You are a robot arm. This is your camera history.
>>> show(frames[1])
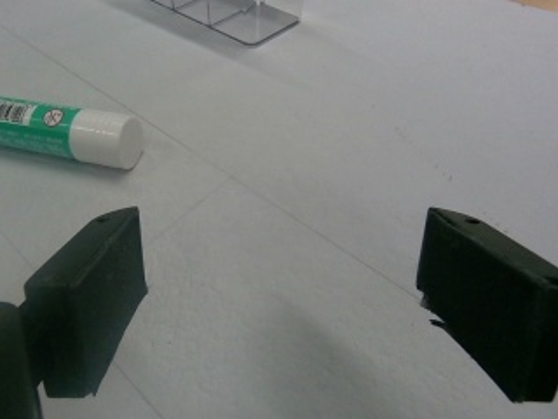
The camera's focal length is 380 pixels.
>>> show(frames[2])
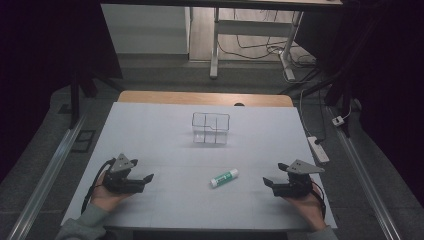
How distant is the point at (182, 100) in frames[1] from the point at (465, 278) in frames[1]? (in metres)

0.186 m

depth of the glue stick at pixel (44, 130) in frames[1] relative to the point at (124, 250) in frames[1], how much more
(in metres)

0.085 m

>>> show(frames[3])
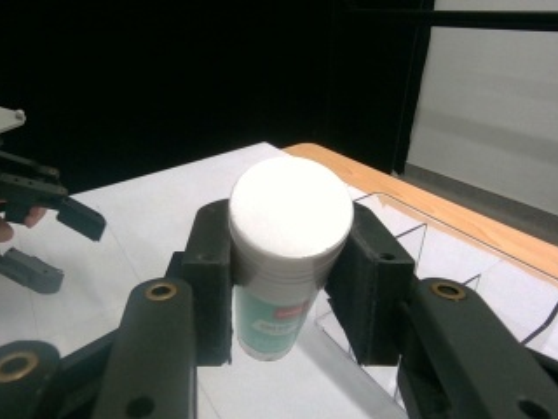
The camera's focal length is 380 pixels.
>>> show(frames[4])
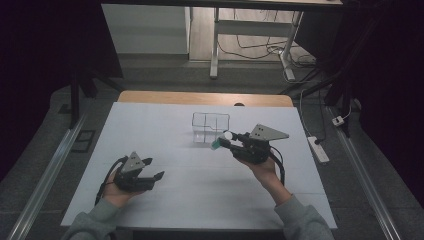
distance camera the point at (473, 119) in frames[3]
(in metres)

1.517 m

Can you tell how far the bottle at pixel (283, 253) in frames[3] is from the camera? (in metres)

0.079 m

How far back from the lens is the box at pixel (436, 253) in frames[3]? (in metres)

0.263 m

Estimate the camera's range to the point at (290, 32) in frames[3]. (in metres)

1.098 m

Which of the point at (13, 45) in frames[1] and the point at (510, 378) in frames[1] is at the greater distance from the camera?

the point at (13, 45) in frames[1]

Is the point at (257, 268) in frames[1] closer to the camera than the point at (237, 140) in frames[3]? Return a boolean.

true

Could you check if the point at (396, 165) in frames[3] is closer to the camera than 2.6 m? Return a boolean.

true

